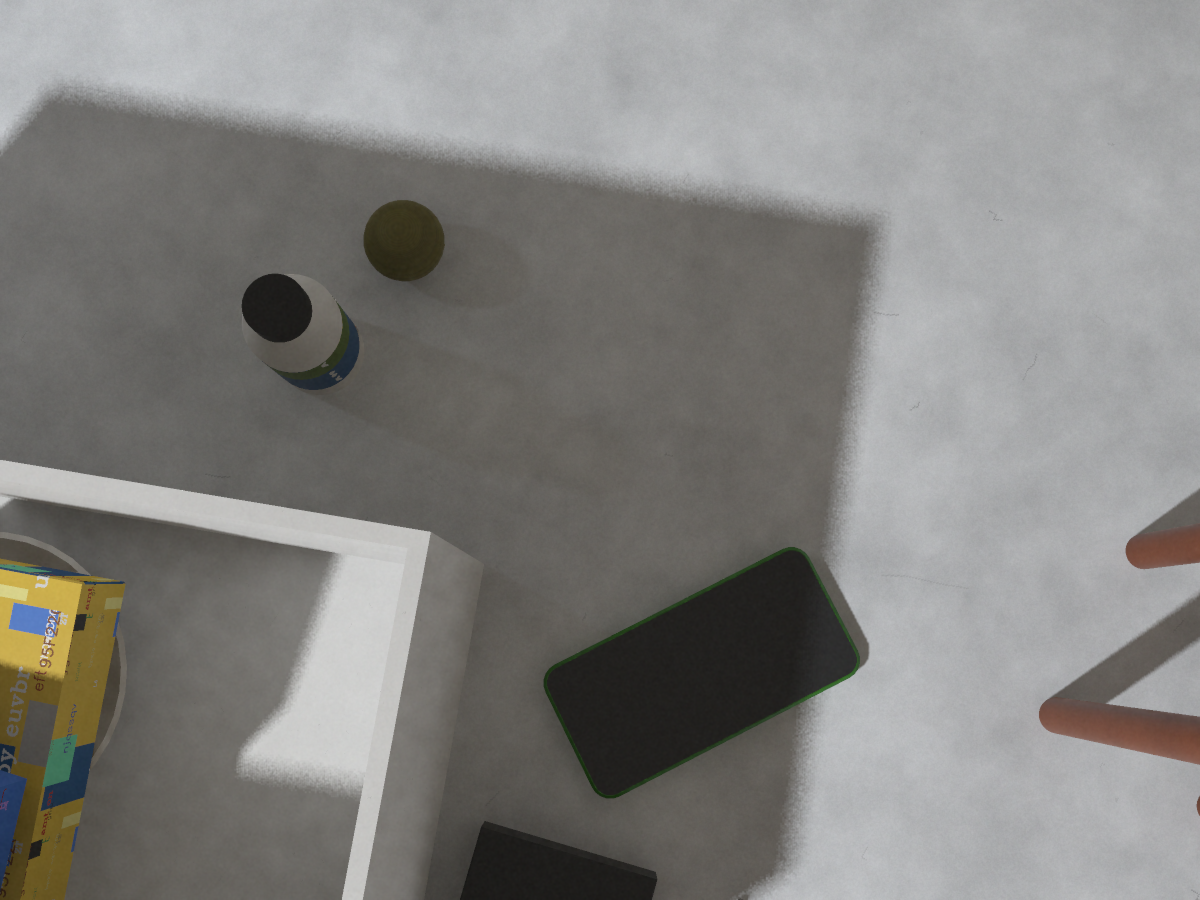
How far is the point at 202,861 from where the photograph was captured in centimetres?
67.3

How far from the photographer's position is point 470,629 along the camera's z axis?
68.2 centimetres

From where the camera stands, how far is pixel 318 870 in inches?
26.47

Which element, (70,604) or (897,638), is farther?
(897,638)

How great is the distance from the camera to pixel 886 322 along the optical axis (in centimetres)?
71.5

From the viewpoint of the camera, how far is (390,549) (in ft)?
1.700

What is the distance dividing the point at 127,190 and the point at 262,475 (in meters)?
0.177

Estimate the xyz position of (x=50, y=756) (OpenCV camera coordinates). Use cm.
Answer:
(-24.4, 13.6, 58.5)

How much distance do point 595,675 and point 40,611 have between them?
26.8 centimetres

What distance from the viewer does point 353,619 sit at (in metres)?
0.690

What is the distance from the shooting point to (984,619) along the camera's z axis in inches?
27.27

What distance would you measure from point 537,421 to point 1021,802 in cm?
32.0

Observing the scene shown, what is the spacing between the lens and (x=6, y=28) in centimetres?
73.9

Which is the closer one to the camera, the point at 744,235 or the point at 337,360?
the point at 337,360

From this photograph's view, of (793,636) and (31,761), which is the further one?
(793,636)

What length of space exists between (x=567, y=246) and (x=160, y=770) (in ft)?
1.146

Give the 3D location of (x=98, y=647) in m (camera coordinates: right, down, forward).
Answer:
(-0.233, 0.092, 0.612)

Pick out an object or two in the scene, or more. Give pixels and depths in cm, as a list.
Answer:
- phone (701, 672): 68.1 cm
